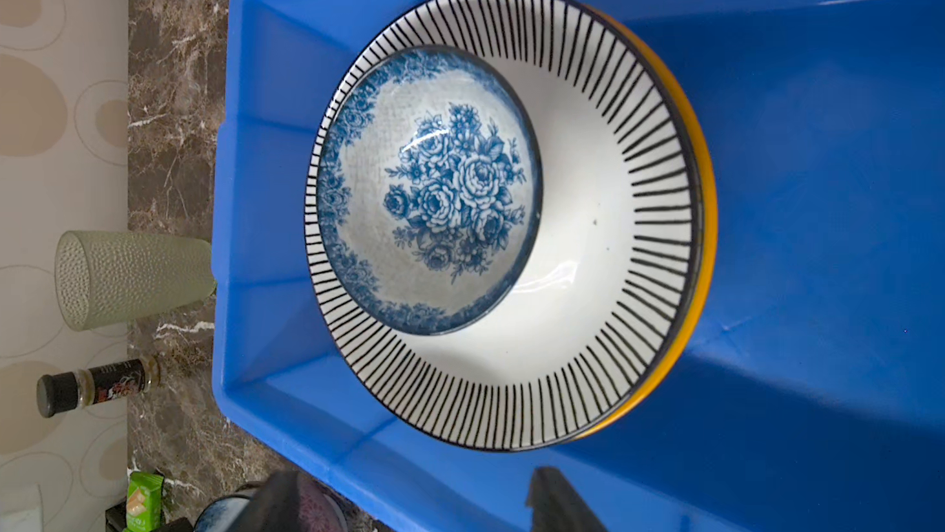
Q: If only the left half of the picture were blacked out, would the frosted tumbler be mostly blacked out too?
A: Yes
Q: In which direction, left or right, would the frosted tumbler travel across the frame if it were brought toward the middle?
A: Right
